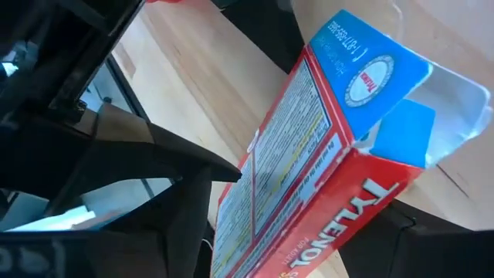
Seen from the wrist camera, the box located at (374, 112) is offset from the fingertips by 0.8 inches right.
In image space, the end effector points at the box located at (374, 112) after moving up.
